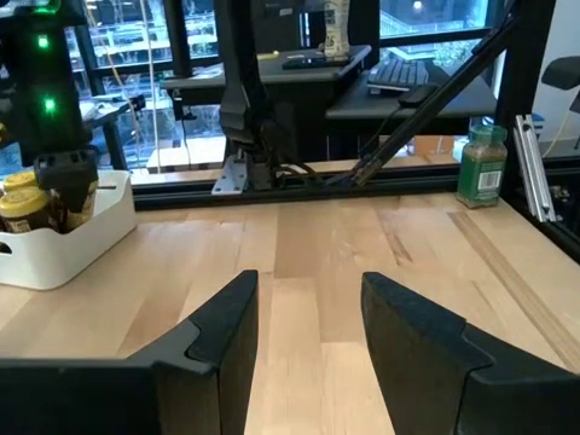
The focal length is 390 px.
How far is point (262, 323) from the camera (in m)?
0.377
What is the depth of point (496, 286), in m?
0.389
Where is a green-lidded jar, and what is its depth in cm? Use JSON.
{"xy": [485, 152], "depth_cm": 51.3}
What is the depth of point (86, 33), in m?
3.126
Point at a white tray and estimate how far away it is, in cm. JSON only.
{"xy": [50, 255], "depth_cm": 44.3}
